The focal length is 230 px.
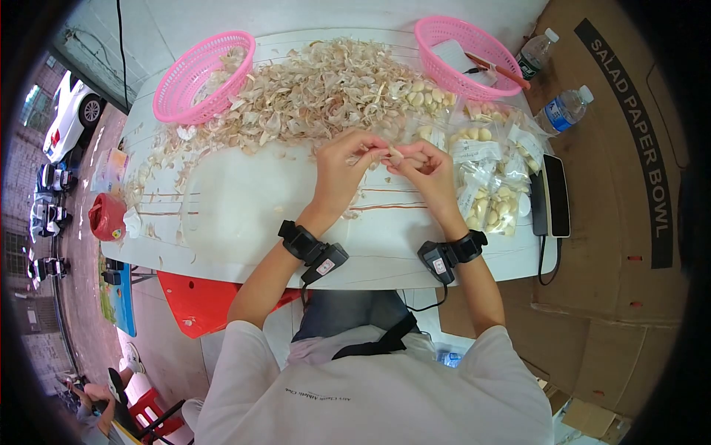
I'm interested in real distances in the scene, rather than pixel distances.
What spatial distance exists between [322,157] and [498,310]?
1.170 ft

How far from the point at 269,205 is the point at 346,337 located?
29.9 centimetres

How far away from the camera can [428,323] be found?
1.020 metres

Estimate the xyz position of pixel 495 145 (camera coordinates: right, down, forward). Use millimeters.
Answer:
(255, -135, 322)

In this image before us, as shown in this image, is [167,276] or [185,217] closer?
[185,217]

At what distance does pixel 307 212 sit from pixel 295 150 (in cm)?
13.1

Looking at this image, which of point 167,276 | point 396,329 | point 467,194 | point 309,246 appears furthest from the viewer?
point 167,276

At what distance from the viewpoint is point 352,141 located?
24.9cm

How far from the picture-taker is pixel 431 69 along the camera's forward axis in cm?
35.5

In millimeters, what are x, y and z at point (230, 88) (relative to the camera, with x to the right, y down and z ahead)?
(-213, -238, 312)

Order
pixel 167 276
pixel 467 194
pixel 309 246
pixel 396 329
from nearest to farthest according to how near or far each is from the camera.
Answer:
pixel 309 246
pixel 467 194
pixel 396 329
pixel 167 276

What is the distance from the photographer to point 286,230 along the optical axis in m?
0.278

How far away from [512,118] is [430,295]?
0.924 m

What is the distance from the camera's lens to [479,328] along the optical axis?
1.010ft

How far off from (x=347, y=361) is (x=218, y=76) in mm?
632

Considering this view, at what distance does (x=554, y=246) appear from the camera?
331mm

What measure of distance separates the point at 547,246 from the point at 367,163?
416 millimetres

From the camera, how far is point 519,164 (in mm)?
309

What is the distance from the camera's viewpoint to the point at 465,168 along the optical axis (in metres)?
0.339

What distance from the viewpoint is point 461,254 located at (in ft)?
0.962

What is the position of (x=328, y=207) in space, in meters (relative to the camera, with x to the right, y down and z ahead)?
(-0.027, -0.019, 0.285)

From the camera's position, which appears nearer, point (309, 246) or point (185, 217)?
point (309, 246)

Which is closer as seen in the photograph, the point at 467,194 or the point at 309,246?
the point at 309,246
